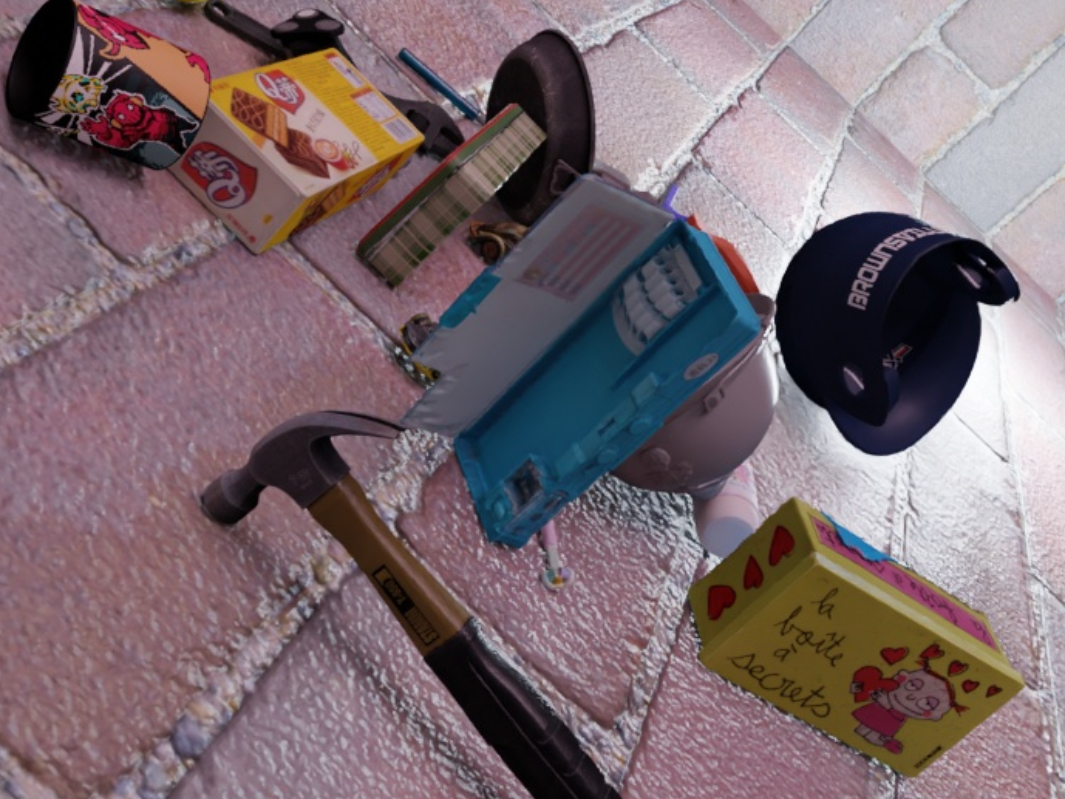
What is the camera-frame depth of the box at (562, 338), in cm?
87.3
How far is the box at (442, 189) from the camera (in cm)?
112.4
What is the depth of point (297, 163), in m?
1.022
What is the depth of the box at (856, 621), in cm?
102.3
